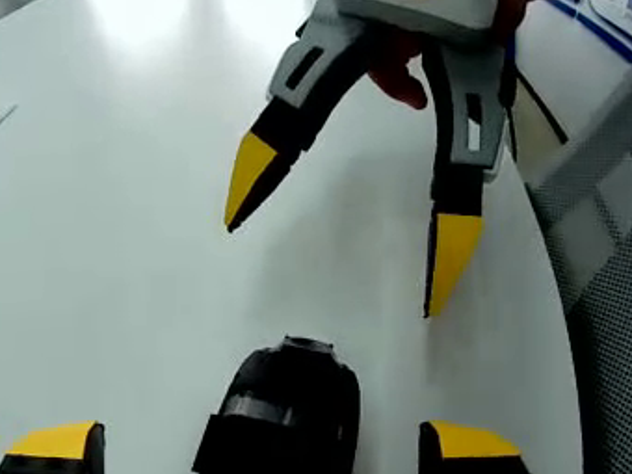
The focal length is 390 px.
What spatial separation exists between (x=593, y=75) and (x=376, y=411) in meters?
2.138

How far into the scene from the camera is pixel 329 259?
24.8 cm

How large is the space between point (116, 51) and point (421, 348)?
0.551 metres

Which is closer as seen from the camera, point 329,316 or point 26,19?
point 329,316

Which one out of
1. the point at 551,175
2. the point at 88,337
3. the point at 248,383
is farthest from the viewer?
the point at 551,175

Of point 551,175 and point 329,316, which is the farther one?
point 551,175

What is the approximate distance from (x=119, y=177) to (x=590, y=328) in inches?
15.15

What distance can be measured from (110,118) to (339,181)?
24.1cm

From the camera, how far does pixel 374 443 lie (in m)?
0.173

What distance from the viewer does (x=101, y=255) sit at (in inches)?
9.11

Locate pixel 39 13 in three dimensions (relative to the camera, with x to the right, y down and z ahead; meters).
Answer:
(-0.709, -0.606, 0.720)

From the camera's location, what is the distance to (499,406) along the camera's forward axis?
0.620 feet

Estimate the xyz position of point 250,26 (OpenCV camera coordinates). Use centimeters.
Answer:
(-9.6, -32.9, 54.4)

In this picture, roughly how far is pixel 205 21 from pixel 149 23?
0.348 ft

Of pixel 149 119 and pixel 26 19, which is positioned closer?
pixel 149 119

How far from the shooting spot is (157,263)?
232mm

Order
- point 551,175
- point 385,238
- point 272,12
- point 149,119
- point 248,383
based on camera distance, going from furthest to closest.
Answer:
point 272,12 > point 149,119 > point 551,175 > point 385,238 > point 248,383

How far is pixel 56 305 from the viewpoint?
20.1 centimetres

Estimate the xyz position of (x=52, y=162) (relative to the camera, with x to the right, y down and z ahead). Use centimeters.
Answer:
(-23.6, -7.0, 29.3)

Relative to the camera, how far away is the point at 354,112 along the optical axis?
0.374 metres

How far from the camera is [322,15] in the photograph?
0.184 m

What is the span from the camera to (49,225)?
24.4 cm

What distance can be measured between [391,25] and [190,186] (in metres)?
0.184
